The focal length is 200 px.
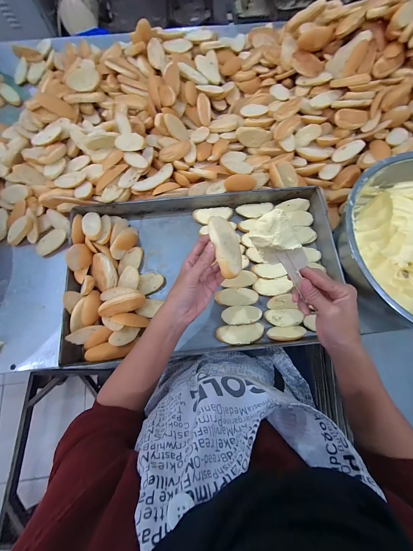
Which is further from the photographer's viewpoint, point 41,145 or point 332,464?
point 41,145

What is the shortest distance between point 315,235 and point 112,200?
50.7 centimetres

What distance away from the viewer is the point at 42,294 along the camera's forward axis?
1.622 ft

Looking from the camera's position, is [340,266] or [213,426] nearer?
[213,426]

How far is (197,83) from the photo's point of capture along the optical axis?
600mm

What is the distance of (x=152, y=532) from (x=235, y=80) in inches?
37.20

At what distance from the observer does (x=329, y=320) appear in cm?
27.3

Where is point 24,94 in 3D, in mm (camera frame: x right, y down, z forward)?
(-594, -592, 665)

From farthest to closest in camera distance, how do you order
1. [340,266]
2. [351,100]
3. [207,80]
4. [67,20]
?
[67,20] > [207,80] > [351,100] > [340,266]

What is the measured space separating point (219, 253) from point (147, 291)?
0.874 ft

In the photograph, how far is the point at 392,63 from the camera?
51.8cm

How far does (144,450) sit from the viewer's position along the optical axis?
7.68 inches

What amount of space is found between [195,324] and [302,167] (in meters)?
0.488

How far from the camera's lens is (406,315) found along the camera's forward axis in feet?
1.129

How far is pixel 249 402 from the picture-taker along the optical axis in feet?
0.841

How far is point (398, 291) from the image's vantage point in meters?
0.446

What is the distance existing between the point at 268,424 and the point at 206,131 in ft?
2.252

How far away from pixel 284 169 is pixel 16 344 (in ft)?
2.476

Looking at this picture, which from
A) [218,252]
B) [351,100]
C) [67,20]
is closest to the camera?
[218,252]

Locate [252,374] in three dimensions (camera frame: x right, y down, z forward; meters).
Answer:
(0.085, 0.183, 0.375)

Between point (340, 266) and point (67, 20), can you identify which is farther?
point (67, 20)

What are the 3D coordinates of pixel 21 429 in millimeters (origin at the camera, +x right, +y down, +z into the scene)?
(-762, 636, 840)

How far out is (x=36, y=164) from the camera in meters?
0.519
